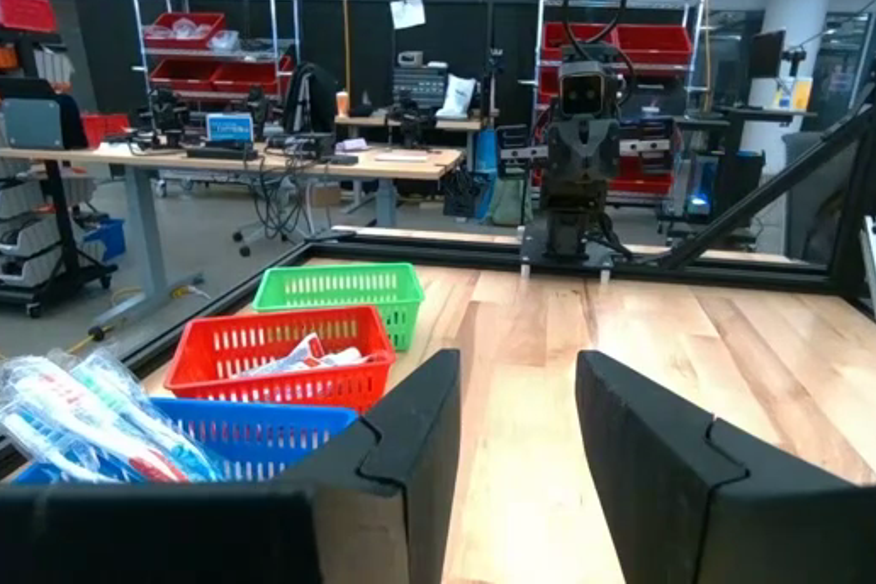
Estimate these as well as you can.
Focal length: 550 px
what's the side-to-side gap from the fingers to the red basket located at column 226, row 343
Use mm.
Left 217 millimetres.

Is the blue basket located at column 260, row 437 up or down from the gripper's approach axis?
Down.

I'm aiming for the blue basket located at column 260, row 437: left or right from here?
Left.

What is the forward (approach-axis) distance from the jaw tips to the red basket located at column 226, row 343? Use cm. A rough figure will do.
32 centimetres.

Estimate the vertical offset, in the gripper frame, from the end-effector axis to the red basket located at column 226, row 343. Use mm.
Down 149 millimetres.

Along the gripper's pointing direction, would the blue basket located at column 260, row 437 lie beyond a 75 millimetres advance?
Yes.

